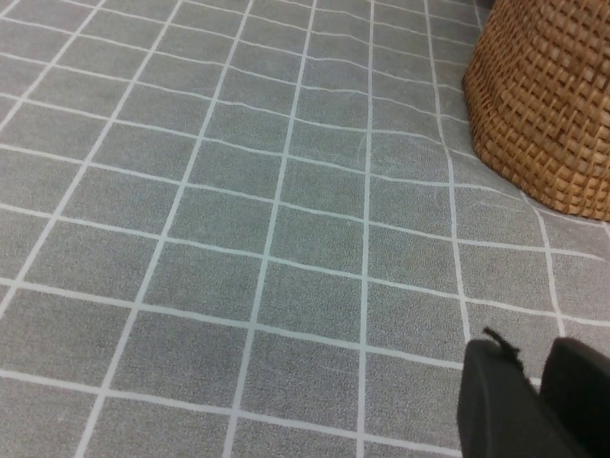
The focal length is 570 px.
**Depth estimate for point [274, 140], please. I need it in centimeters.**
Close to 35.9 cm.

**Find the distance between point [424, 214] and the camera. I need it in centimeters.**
33.2 cm or so.

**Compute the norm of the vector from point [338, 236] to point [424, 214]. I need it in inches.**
Close to 2.3 in.

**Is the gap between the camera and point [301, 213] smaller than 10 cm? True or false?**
False.

